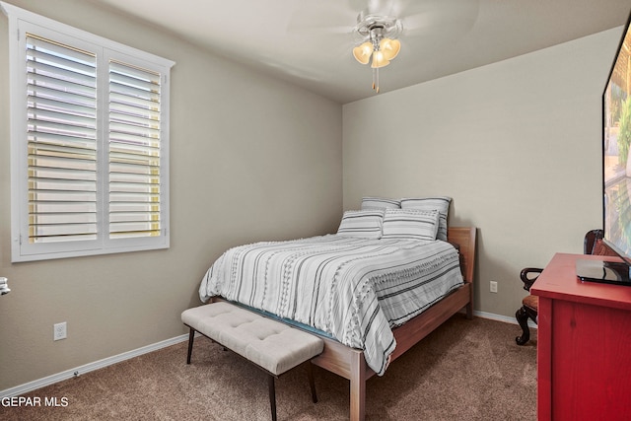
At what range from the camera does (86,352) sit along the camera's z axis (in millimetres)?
2193

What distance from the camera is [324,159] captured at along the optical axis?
13.6ft

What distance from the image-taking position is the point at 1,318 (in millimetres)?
1881

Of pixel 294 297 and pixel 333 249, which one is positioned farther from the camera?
pixel 333 249

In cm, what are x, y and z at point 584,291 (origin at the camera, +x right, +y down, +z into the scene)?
(79, 24, 93)

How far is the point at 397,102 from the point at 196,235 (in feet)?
9.11

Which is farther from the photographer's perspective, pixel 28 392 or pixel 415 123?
pixel 415 123

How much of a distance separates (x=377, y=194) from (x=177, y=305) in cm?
260

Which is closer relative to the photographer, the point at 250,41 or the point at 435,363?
the point at 435,363

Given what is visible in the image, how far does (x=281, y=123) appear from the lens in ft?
11.7

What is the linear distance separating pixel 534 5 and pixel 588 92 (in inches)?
39.7

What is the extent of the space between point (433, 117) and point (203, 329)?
10.3ft

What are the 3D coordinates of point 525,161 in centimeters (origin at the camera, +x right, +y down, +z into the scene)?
(199, -47, 301)

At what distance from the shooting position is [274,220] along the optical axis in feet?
11.4

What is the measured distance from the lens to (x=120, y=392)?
76.6 inches

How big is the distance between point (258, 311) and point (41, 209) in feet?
5.01

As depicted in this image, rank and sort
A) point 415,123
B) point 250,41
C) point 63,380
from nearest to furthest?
point 63,380
point 250,41
point 415,123

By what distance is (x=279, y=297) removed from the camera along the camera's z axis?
2.10 m

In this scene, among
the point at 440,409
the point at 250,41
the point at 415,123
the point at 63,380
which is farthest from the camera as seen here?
the point at 415,123

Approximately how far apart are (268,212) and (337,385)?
1.90 meters

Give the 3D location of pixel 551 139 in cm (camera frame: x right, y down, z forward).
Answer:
(214, -64, 287)

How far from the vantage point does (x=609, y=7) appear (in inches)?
89.0

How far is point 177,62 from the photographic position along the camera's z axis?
2672mm
